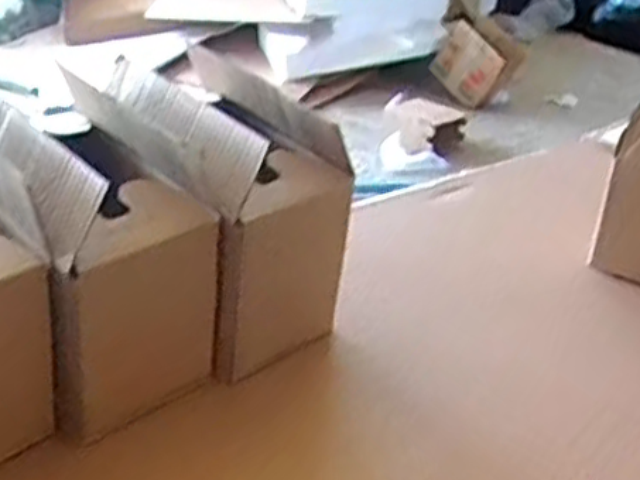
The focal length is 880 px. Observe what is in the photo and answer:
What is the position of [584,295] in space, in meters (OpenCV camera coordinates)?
(0.307, 0.065, 1.029)

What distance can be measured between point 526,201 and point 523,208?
0.036 ft

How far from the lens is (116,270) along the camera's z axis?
66.4cm

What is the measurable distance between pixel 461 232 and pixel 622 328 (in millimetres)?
226

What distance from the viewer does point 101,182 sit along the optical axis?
1.888 feet

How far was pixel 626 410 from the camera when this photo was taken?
1110 millimetres

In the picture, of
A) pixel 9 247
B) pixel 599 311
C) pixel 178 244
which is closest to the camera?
pixel 9 247

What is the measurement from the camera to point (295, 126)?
775 millimetres

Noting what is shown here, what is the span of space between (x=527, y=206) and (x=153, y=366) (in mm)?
556

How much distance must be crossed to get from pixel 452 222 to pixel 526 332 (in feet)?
0.56

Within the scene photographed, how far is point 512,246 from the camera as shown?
107.7 cm

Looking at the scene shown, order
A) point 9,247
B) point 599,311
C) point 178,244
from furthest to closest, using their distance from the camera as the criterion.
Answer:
point 599,311, point 178,244, point 9,247

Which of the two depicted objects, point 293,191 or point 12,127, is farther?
point 293,191

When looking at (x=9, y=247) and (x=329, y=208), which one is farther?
(x=329, y=208)

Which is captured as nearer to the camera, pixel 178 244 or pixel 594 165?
pixel 178 244

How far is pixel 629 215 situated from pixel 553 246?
10.8 cm

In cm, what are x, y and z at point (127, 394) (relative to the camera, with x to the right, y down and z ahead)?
(-15.2, 12.2, 68.8)

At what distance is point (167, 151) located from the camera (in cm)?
66.4

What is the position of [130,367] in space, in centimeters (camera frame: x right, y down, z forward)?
(-14.9, 10.1, 68.6)

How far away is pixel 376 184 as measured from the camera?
2.83 metres

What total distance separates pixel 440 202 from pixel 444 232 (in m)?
0.04

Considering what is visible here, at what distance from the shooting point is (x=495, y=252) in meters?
1.10

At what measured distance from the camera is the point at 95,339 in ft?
2.19
